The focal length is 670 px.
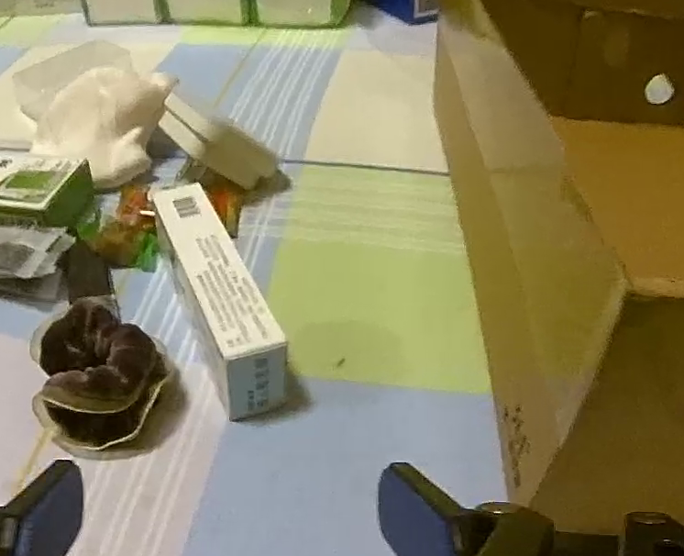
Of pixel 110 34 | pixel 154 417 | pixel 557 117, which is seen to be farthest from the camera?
pixel 110 34

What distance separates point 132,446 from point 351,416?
94mm

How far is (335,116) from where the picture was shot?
1.579 ft

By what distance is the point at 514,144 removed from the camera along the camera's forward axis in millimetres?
261

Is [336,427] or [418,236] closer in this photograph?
[336,427]

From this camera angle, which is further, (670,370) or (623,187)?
(623,187)

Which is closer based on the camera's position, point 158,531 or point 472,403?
point 158,531

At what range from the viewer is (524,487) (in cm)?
23.8

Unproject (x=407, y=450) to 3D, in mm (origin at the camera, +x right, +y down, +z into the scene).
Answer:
(28, 71, 279)

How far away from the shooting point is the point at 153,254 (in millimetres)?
363

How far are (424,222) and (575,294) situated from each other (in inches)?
8.04

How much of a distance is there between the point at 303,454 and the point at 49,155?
0.872ft

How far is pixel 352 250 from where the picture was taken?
1.229 ft

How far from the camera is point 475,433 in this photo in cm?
28.7

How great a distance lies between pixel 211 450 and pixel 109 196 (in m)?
0.204

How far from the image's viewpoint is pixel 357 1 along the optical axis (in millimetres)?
648

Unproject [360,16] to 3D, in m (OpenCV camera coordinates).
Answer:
(0.024, -0.246, 0.621)

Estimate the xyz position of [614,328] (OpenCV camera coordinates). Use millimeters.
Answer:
(71, 12, 169)

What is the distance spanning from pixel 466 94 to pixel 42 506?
1.038 ft

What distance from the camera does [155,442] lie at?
0.275m

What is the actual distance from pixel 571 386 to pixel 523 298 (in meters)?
0.061

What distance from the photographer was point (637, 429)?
197 millimetres

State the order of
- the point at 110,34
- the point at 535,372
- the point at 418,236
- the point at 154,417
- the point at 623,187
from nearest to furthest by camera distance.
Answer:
the point at 535,372, the point at 154,417, the point at 418,236, the point at 623,187, the point at 110,34
